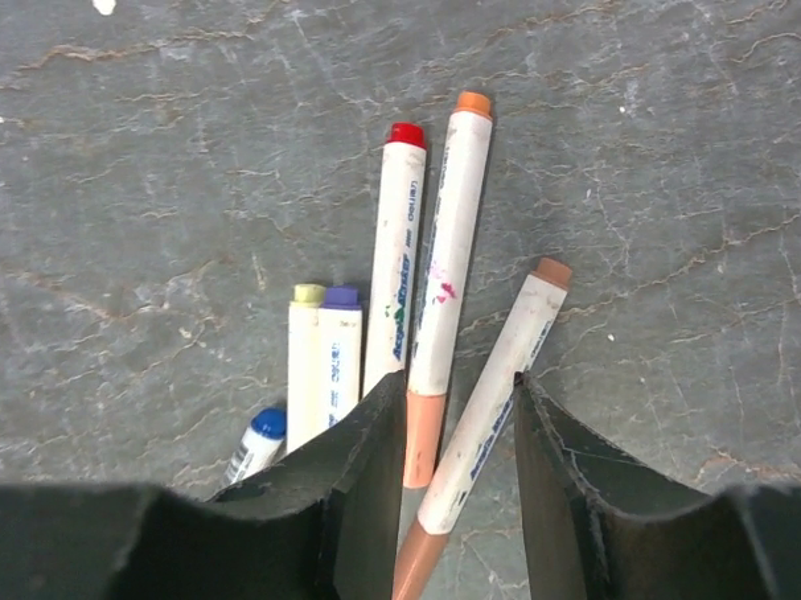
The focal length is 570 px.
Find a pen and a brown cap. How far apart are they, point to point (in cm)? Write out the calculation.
Pen: pixel (471, 119), depth ≈ 17.1 cm
Brown cap: pixel (420, 551), depth ≈ 18.3 cm
Gap in the image plane ≈ 13.5 cm
Depth gap = 18.3 - 17.1 = 1.2 cm
Distance = √(gap in the image plane² + depth gap²) = √(13.5² + 1.2²) = 13.6 cm
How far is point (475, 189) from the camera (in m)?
0.176
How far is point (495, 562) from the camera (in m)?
0.189
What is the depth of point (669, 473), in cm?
18.2
